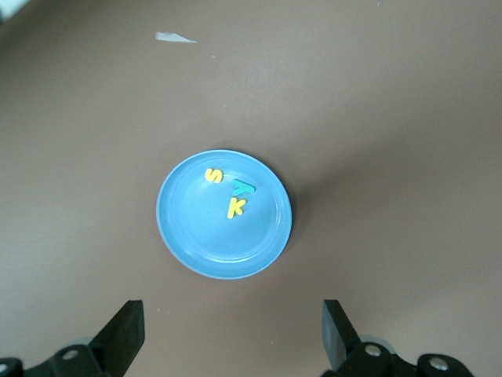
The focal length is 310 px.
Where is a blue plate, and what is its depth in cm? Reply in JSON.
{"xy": [225, 217], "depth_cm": 45.6}
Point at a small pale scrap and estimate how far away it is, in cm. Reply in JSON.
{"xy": [168, 37], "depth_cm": 40.7}
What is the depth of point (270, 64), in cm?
40.4
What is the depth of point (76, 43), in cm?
42.0
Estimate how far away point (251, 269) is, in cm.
46.1
